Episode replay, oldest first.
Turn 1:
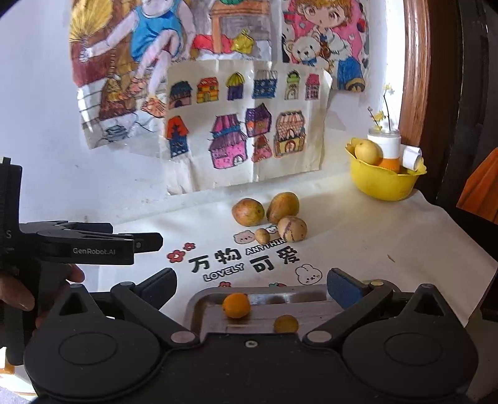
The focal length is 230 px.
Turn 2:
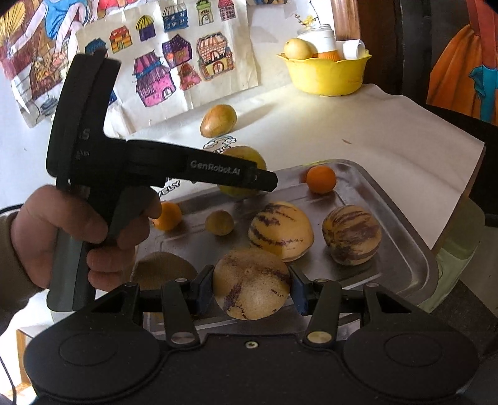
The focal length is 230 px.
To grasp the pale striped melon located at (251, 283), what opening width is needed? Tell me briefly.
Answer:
39 mm or so.
